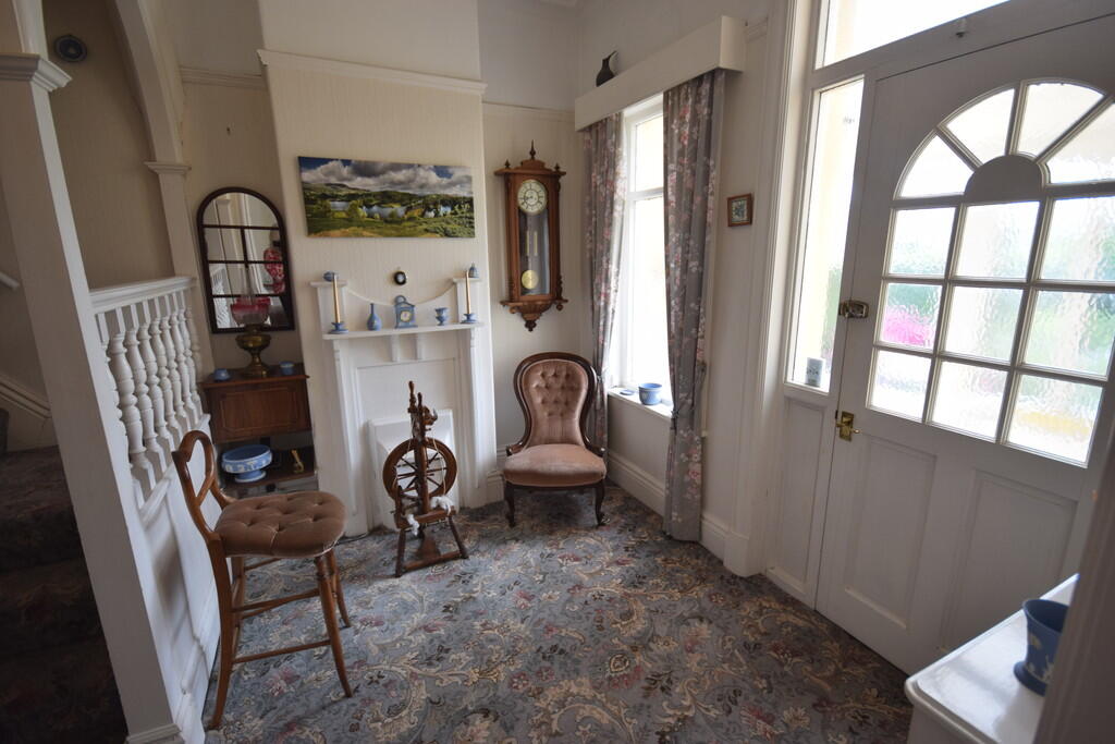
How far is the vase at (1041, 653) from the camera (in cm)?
80.8
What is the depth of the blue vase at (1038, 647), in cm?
80.8
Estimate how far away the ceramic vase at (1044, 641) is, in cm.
80.8
